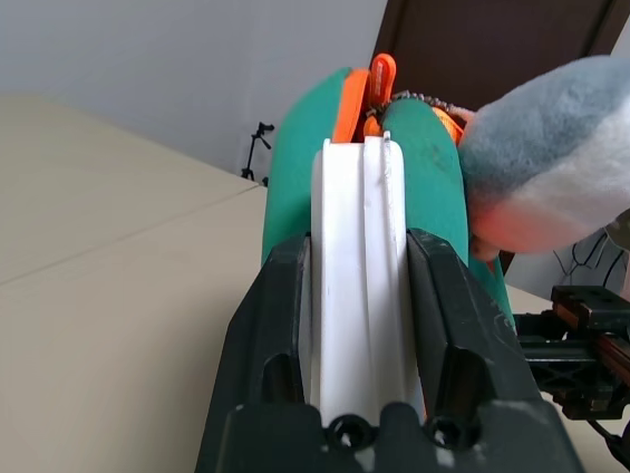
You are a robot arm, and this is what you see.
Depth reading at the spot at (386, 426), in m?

The spot at (386, 426) sits about 0.062 m away.

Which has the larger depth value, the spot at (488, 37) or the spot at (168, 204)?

My answer is the spot at (488, 37).

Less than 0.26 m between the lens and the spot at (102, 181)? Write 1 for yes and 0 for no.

0

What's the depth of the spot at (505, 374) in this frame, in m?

The camera is 0.069 m from the spot at (505, 374).

